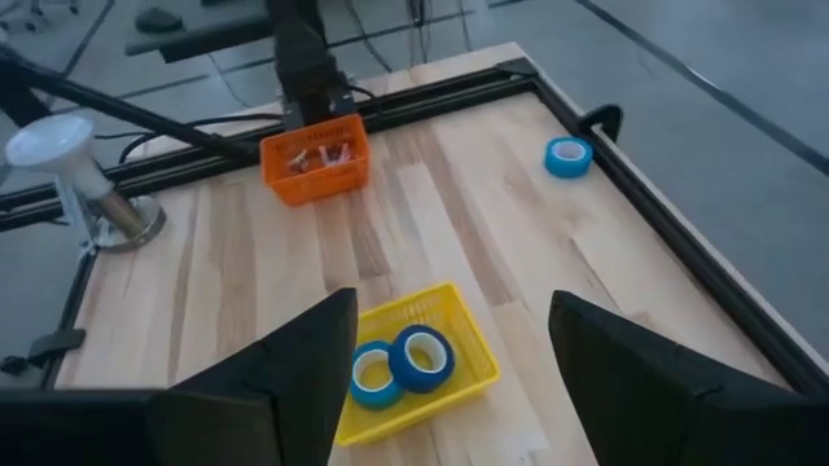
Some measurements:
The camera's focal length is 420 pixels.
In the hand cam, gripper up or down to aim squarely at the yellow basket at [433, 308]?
down
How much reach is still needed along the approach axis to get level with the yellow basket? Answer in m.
0.292 m
